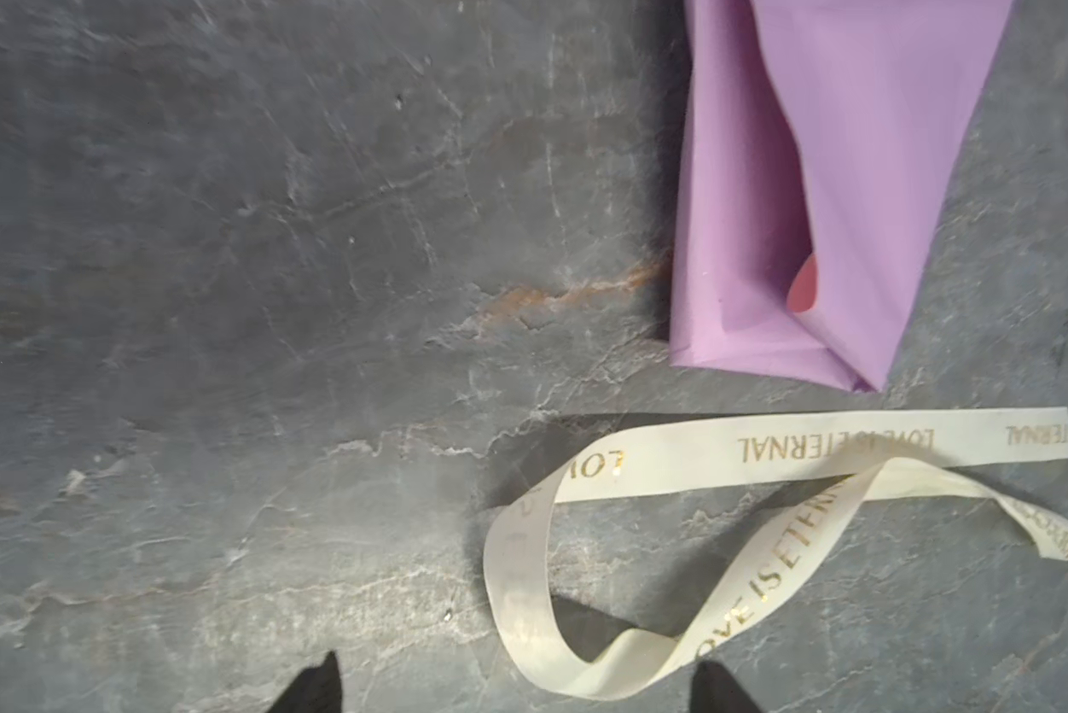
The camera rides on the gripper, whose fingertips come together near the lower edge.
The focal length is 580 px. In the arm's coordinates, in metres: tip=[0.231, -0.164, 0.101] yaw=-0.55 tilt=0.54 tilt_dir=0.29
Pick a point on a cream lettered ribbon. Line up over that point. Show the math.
Cream lettered ribbon: pixel (826, 447)
Where the gripper would land: (387, 528)
Error right in the picture ≈ 0.181 m
Error up in the picture ≈ 0.010 m
Picture right, in the arm's axes = (cos(yaw), sin(yaw)) = (cos(-0.55), sin(-0.55)) = (0.853, -0.523)
Picture up, in the arm's axes = (-sin(yaw), cos(yaw)) = (0.523, 0.853)
Move = error right * picture right + error up * picture up = 0.181 * (0.853, -0.523) + 0.010 * (0.523, 0.853) = (0.160, -0.086) m
Target = tip + move = (0.231, -0.164) + (0.160, -0.086) = (0.391, -0.250) m
Distance to move = sqrt(0.160^2 + (-0.086)^2) = 0.182 m
Lined up to begin with (within 0.02 m)? 0.182 >= 0.02, so no
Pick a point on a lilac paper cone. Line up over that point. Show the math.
Lilac paper cone: pixel (851, 93)
Where the gripper would land: (387, 528)
Error right in the picture ≈ 0.146 m
Error up in the picture ≈ 0.128 m
Picture right, in the arm's axes = (cos(yaw), sin(yaw)) = (cos(-0.55), sin(-0.55)) = (0.853, -0.523)
Picture up, in the arm's axes = (-sin(yaw), cos(yaw)) = (0.523, 0.853)
Move = error right * picture right + error up * picture up = 0.146 * (0.853, -0.523) + 0.128 * (0.523, 0.853) = (0.191, 0.033) m
Target = tip + move = (0.231, -0.164) + (0.191, 0.033) = (0.422, -0.131) m
Distance to move = sqrt(0.191^2 + 0.033^2) = 0.194 m
Lined up to begin with (within 0.02 m)? 0.194 >= 0.02, so no
